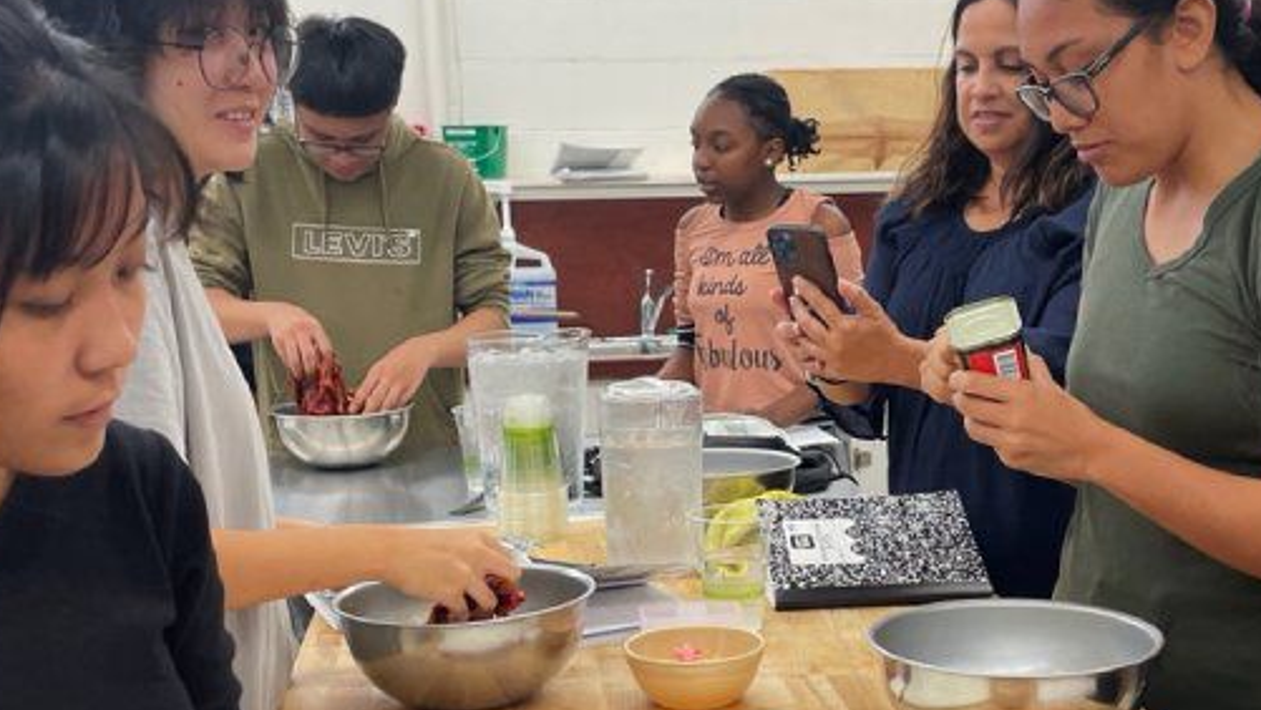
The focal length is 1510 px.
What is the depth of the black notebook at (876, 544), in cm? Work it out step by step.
Endpoints: (765, 562), (981, 552)
Physical size ≈ 28.8 cm
Apparent size = √((981 - 765)² + (562 - 552)²) = 216 px
Depth = focal length · physical size / apparent size = 1510 · 28.8 / 216 = 201.3 cm
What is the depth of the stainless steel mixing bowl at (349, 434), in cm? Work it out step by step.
Endpoints: (274, 435), (406, 437)
Physical size ≈ 26.0 cm
Apparent size = √((406 - 274)² + (437 - 435)²) = 132 px
Depth = focal length · physical size / apparent size = 1510 · 26.0 / 132 = 297.4 cm
